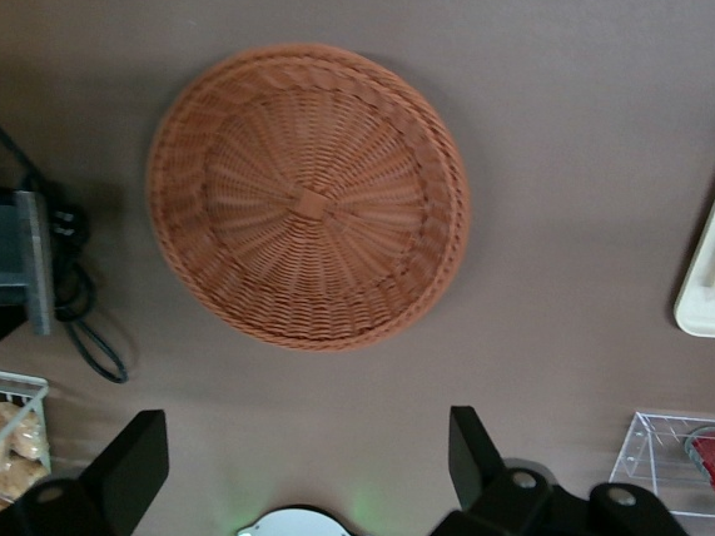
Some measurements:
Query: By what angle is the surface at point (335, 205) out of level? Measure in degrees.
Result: 2°
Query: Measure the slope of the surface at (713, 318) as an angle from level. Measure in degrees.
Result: 1°
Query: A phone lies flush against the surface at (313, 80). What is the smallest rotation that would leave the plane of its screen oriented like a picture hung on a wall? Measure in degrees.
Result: 31°
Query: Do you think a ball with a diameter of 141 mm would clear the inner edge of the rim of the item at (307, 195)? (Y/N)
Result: Y
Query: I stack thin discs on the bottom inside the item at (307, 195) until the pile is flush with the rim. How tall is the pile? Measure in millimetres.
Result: 46 mm
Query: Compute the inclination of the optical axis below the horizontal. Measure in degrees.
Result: 63°
